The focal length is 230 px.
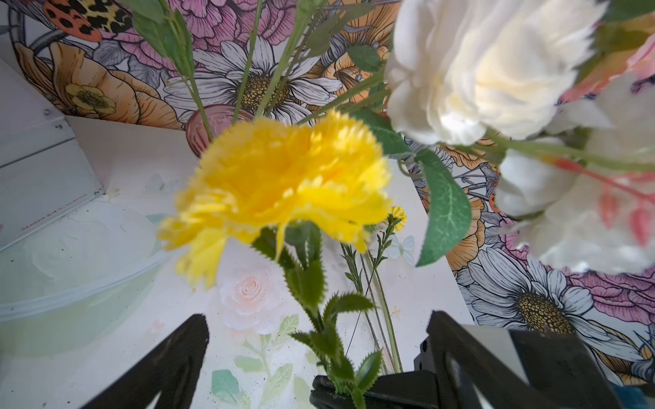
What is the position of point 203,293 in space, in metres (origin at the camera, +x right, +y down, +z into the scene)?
(-0.188, 0.145, 0.371)

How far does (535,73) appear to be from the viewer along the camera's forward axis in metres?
0.07

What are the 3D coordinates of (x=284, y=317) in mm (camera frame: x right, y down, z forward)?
(-65, 198, 407)

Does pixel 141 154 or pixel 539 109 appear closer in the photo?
pixel 539 109

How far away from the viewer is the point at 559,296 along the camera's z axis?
514 mm

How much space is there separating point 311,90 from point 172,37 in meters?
0.31

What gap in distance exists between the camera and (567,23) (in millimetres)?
66

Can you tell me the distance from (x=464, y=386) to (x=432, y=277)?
60.6 centimetres

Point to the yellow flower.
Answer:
(283,184)

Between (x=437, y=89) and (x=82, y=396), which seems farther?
(x=82, y=396)

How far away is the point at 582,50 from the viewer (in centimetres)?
7.1

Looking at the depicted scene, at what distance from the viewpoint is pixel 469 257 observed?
0.68 m

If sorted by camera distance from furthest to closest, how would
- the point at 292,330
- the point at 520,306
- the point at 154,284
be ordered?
1. the point at 520,306
2. the point at 292,330
3. the point at 154,284

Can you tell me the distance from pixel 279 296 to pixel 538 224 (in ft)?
1.30

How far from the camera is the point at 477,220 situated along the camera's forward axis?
2.171ft

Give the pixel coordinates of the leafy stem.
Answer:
(308, 276)

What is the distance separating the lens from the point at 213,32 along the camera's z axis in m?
0.35

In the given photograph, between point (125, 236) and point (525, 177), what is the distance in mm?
477

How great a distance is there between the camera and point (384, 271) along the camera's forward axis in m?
0.55
